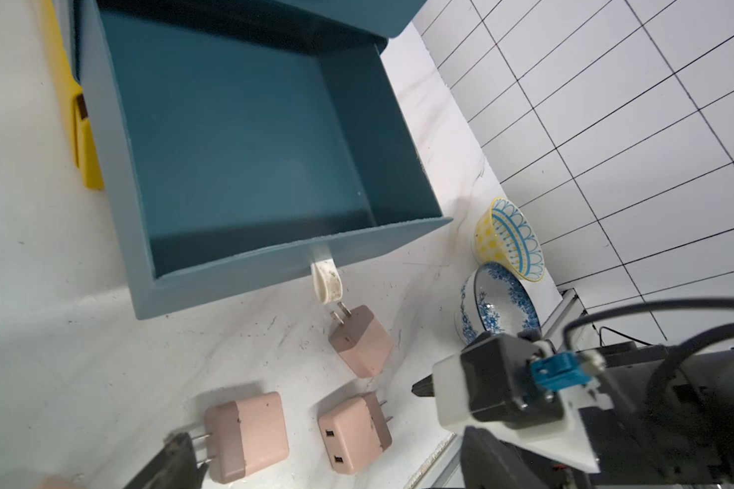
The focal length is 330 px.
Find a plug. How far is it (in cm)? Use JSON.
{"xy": [355, 432], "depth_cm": 25.5}
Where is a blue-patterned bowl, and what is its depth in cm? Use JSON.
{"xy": [497, 310], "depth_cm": 43.3}
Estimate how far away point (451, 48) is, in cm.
72.9
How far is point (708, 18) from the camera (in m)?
0.459
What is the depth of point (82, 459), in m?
0.181
